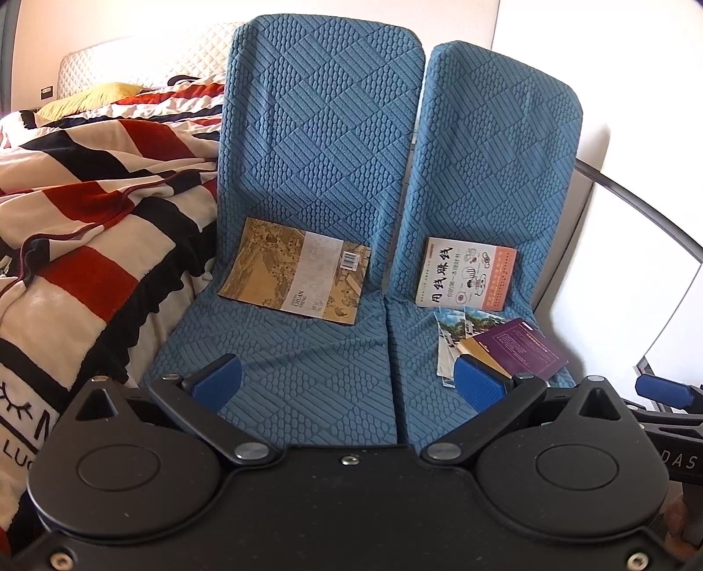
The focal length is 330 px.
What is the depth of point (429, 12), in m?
1.160
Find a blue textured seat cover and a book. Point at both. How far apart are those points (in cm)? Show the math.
Blue textured seat cover: at (499, 128), depth: about 48.5 cm
Book: at (284, 268), depth: about 64.5 cm
Difference in the image plane: about 45.6 cm
Depth difference = 64.5 - 48.5 = 16.0 cm
Total distance = sqrt(difference in the image plane^2 + depth difference^2) = sqrt(45.6^2 + 16.0^2) = 48.3 cm
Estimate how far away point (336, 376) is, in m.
0.491
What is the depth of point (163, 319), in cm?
48.0
